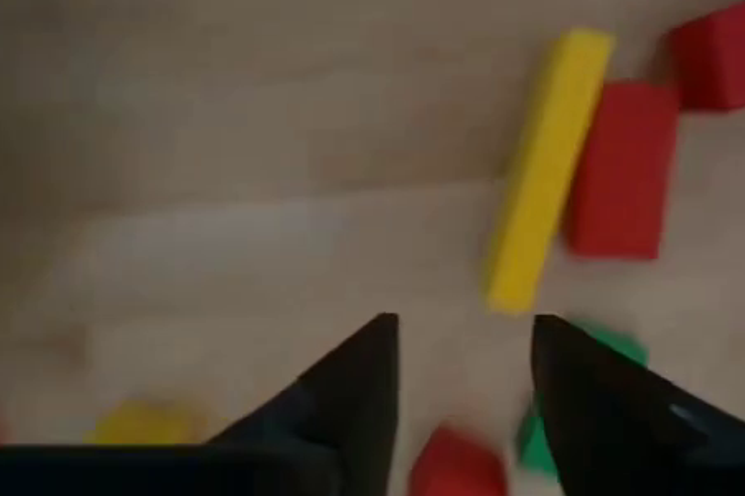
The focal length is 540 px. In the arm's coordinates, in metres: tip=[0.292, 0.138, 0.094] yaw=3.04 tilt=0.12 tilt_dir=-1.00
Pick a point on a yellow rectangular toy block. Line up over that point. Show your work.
Yellow rectangular toy block: at (571, 81)
Going straight down, the gripper lands at: (462, 223)
Error right in the image: about 0.031 m
Error up in the image: about 0.050 m
Image right, in the arm's axes = (cos(yaw), sin(yaw)) = (cos(3.04), sin(3.04)) = (-0.995, 0.101)
Image up, in the arm's axes = (-sin(yaw), cos(yaw)) = (-0.101, -0.995)
Move = error right * image right + error up * image up = 0.031 * (-0.995, 0.101) + 0.050 * (-0.101, -0.995) = (-0.036, -0.047) m
New position = tip + move = (0.292, 0.138) + (-0.036, -0.047) = (0.256, 0.091) m
Length of the move = sqrt((-0.036)^2 + (-0.047)^2) = 0.059 m
Lined up already (within 0.02 m)? 0.059 >= 0.02, so no
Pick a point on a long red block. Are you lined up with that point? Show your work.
Long red block: at (615, 215)
Going straight down, the gripper lands at: (462, 223)
Error right in the image: about 0.051 m
Error up in the image: about 0.007 m
Image right, in the arm's axes = (cos(yaw), sin(yaw)) = (cos(3.04), sin(3.04)) = (-0.995, 0.101)
Image up, in the arm's axes = (-sin(yaw), cos(yaw)) = (-0.101, -0.995)
Move = error right * image right + error up * image up = 0.051 * (-0.995, 0.101) + 0.007 * (-0.101, -0.995) = (-0.051, -0.002) m
New position = tip + move = (0.292, 0.138) + (-0.051, -0.002) = (0.241, 0.136) m
Length of the move = sqrt((-0.051)^2 + (-0.002)^2) = 0.051 m
Lined up (within 0.02 m)? 0.051 >= 0.02, so no
